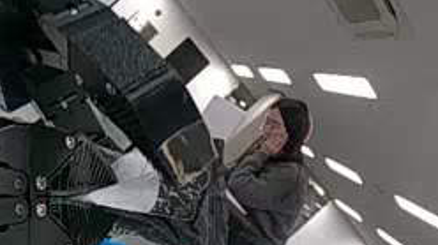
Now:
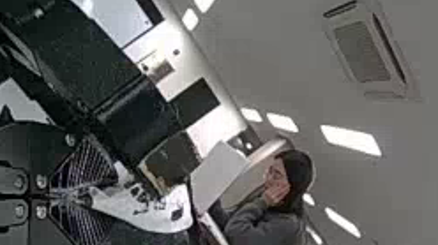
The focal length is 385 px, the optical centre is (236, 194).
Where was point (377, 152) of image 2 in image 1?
[372, 95]
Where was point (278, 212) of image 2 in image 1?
[278, 161]
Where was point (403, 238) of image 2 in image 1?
[403, 180]
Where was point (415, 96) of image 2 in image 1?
[408, 32]
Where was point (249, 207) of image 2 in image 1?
[250, 159]
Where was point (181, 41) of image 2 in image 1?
[161, 0]
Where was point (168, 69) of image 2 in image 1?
[152, 32]
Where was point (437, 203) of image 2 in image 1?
[435, 141]
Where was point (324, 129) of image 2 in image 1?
[317, 78]
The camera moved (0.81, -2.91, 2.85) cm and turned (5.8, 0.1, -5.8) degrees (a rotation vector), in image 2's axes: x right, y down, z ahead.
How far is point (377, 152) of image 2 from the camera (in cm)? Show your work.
In image 1: (372, 95)
Lens distortion: small
With the camera's turn undone = (372, 95) rotated by (-5.8, -0.1, 5.8) degrees = (376, 149)
Shift in y = 149 - 152 = -3 px, too small to triangulate
Estimated depth ≈ 397.5 cm
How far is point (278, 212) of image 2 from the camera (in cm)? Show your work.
In image 1: (278, 161)
Lens distortion: small
With the camera's turn undone = (278, 161) rotated by (-5.8, -0.1, 5.8) degrees = (278, 204)
Shift in y = 204 - 212 = -8 px, too small to triangulate
Estimated depth ≈ 166.3 cm
